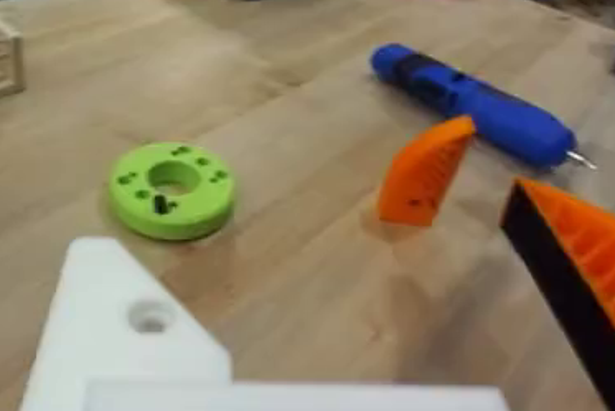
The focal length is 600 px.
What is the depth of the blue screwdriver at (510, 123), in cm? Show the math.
True span ≈ 21.7 cm
Edge pixels: (380, 48), (589, 168)
Span in pixels = √((589 − 380)² + (168 − 48)²) = 241 px
Depth = focal length × true span / span in pixels = 600 × 21.7 / 241 = 54.0 cm
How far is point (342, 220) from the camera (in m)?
0.44
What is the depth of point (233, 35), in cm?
66.2
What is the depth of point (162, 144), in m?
0.45
